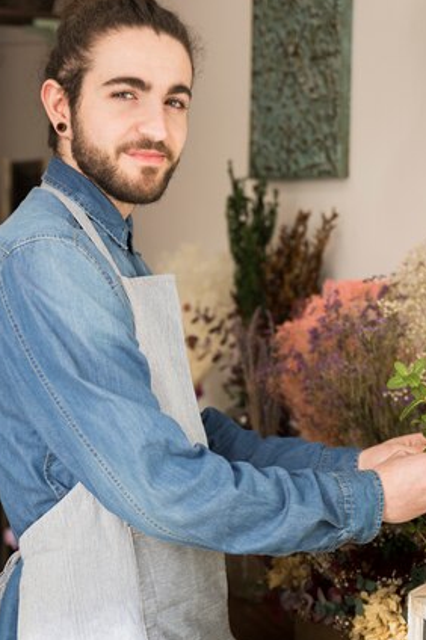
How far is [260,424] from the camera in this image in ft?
7.99

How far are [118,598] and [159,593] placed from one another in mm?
64

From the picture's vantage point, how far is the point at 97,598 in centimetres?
151

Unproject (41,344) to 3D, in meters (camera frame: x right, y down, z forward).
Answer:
(-0.21, 0.03, 1.40)

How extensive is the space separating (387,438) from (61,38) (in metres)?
0.84

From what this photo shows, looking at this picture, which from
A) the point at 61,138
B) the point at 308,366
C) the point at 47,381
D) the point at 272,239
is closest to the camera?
the point at 47,381

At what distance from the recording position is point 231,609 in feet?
7.38

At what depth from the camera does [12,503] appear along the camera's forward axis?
5.20 feet

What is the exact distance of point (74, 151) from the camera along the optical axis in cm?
164

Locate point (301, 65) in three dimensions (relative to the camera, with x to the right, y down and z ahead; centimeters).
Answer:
(21, -61, 267)

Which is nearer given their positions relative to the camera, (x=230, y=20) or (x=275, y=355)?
(x=275, y=355)

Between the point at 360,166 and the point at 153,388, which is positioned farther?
the point at 360,166

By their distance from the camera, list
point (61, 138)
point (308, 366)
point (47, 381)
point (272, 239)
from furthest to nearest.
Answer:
point (272, 239) > point (308, 366) > point (61, 138) > point (47, 381)

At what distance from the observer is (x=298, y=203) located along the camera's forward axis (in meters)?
2.79

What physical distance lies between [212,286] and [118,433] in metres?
1.54

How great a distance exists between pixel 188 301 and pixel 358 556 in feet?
3.75

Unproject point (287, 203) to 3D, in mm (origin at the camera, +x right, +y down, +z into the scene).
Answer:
(190, -298, 2848)

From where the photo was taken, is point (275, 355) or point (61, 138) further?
point (275, 355)

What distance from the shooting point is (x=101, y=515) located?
1.50 m

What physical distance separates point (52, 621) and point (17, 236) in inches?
20.5

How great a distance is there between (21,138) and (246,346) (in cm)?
341

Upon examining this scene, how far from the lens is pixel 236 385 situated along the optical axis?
2761 mm

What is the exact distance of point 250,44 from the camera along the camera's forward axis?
10.0 ft
